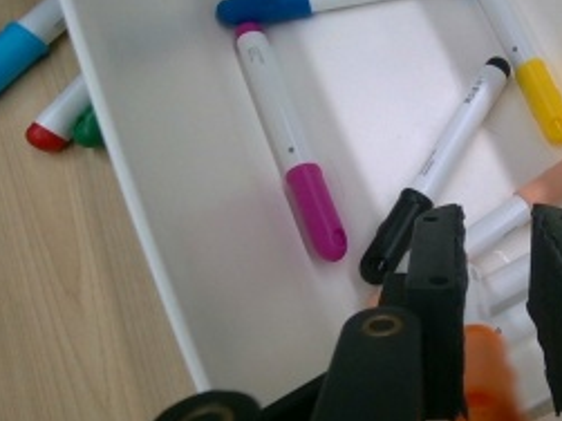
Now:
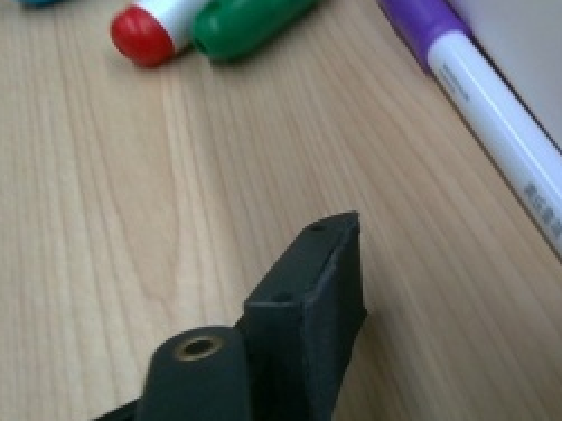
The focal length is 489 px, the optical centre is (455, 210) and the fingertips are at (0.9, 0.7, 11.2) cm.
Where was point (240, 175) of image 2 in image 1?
[110, 223]
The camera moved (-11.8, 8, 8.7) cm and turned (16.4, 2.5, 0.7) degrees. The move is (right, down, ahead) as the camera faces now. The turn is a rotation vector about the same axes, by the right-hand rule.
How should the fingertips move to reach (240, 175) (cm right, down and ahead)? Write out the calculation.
Match in image 1: (110, 223)
Lens distortion: small
Without the rotation = (110, 223) rotated by (-16.4, -2.5, -0.7) degrees = (58, 376)
Parallax in y = 376 − 175 = 201 px
Pixels from centre = 376 − 210 = 166 px
Depth = (focal length × move down − pixels from centre × move ahead) / parallax = (489 × 8 − 166 × 8.7) / 201 = (3912 − 1444.2) / 201 = 2467.8 / 201 = 12.3 cm
Right of the camera = (x − centre x) × depth / focal length = (240 − 455) × 12.3 / 489 = -5.4 cm
Down from the camera = (y − centre y) × depth / focal length = (175 − 210) × 12.3 / 489 = -0.9 cm
From the fingertips = (right, down, depth) − fingertips = (-5.4, -0.9, 12.3) − (0.9, 0.7, 11.2) = (-6.3, -1.6, 1.1) cm
Between the fingers? no
